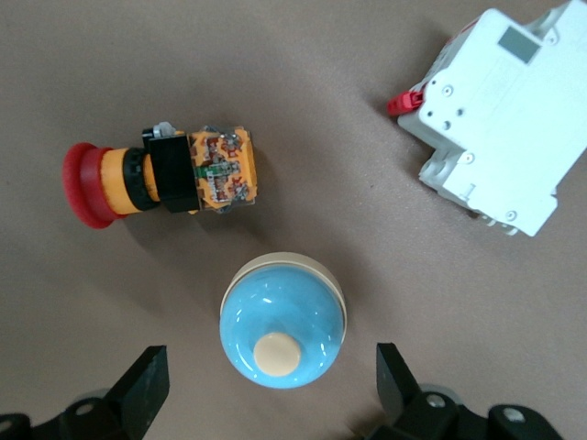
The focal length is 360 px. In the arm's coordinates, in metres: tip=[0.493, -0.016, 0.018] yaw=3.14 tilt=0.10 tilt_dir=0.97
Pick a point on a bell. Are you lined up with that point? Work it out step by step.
Bell: pixel (282, 321)
Going straight down, the gripper lands at: (272, 350)
Gap right in the picture ≈ 0.007 m
Gap up in the picture ≈ 0.020 m
Picture right, in the arm's axes = (cos(yaw), sin(yaw)) = (cos(3.14), sin(3.14)) = (-1.000, 0.002)
Picture up, in the arm's axes = (-sin(yaw), cos(yaw)) = (-0.002, -1.000)
Move = gap right × picture right + gap up × picture up = 0.007 × (-1.000, 0.002) + 0.020 × (-0.002, -1.000) = (-0.007, -0.020) m
Target = tip + move = (0.493, -0.016) + (-0.007, -0.020) = (0.486, -0.036) m
Length of the move = √((-0.007)² + (-0.020)²) = 0.021 m
Lined up (within 0.02 m)? 0.021 ≥ 0.02, so no
